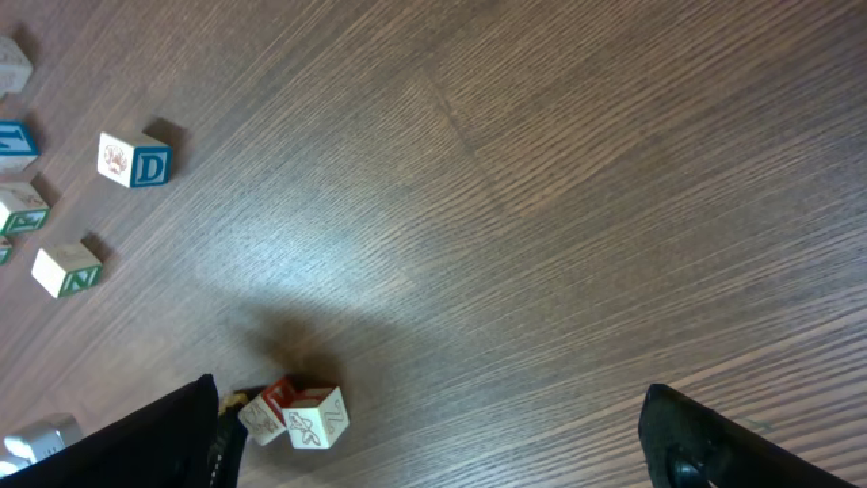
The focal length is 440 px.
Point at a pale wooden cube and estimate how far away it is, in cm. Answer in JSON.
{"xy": [314, 415], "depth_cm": 29.0}
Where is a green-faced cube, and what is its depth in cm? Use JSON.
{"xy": [68, 269], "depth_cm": 34.2}
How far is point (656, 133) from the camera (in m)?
0.217
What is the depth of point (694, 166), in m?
0.215
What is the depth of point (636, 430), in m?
0.252
